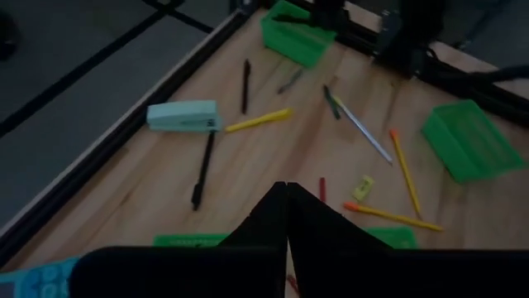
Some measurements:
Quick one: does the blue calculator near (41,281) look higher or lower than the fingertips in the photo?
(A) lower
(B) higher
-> (A)
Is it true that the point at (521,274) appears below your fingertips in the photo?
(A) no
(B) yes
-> (B)
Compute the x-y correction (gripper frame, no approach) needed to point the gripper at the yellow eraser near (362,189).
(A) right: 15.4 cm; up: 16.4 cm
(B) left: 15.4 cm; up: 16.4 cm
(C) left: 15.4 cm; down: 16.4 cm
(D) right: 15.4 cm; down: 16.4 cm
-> (D)
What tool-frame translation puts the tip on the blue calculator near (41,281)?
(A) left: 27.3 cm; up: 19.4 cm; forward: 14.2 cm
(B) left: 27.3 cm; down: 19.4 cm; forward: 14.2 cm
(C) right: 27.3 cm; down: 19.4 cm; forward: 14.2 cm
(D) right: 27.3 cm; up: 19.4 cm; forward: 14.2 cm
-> (B)
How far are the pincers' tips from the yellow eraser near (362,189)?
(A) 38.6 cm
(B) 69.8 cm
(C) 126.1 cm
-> (A)
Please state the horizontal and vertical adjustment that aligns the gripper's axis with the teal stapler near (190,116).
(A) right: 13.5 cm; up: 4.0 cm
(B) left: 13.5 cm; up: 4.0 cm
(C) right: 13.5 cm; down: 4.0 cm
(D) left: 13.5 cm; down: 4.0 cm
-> (D)
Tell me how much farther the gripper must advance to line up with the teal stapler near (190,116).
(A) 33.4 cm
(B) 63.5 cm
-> (A)
